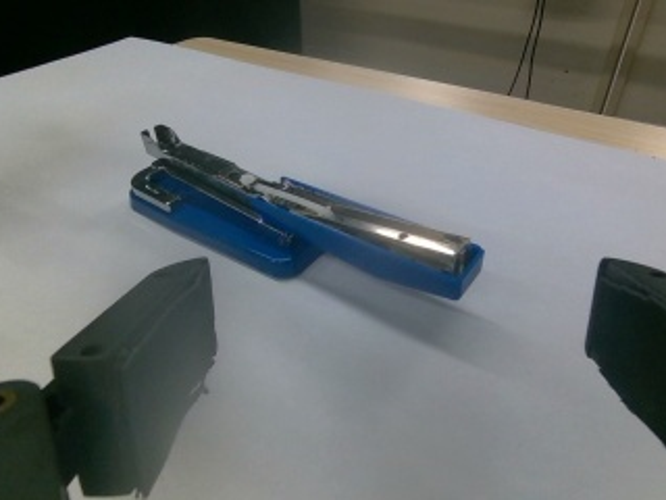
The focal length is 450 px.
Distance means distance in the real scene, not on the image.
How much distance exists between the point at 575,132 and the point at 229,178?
291 mm

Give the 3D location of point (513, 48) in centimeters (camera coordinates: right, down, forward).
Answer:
(51.8, -57.7, 126.4)

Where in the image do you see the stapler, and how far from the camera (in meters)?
(298,213), 0.212 meters

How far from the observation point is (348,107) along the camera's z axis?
0.38 meters

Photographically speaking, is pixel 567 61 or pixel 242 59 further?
pixel 567 61

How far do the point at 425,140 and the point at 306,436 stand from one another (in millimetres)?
230

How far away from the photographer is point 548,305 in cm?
19.8

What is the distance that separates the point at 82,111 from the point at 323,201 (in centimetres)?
30.4

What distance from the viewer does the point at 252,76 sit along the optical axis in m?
0.45

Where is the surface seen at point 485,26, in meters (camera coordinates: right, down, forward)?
(0.442, -0.645, 1.272)

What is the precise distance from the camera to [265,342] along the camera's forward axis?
0.640 ft

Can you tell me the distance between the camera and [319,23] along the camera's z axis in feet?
5.15

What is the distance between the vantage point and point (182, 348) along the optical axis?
0.08 meters

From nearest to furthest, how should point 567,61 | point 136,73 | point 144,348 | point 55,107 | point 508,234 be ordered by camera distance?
1. point 144,348
2. point 508,234
3. point 55,107
4. point 136,73
5. point 567,61

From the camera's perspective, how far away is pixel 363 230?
0.19m

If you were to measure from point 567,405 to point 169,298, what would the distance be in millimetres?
148

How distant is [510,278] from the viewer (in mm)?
212

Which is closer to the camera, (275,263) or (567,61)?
(275,263)
